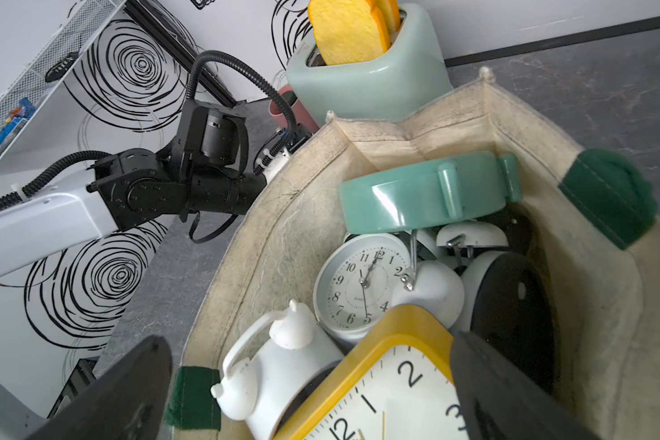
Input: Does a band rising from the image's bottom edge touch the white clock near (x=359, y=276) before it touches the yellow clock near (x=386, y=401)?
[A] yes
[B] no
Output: B
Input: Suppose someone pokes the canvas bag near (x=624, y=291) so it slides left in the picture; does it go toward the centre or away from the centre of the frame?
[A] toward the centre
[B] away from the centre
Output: A
